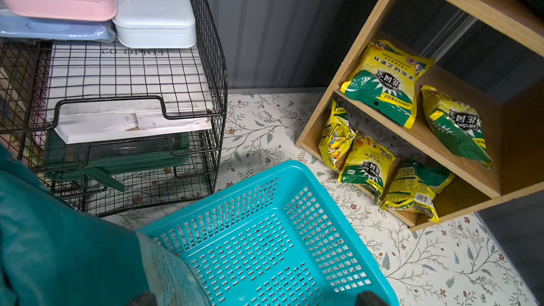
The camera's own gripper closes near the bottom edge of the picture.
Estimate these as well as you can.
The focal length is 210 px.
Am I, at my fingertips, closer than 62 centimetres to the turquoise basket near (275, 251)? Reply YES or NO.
YES.
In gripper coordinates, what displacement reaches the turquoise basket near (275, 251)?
Right: 4.2 centimetres; down: 19.3 centimetres; forward: 23.1 centimetres.
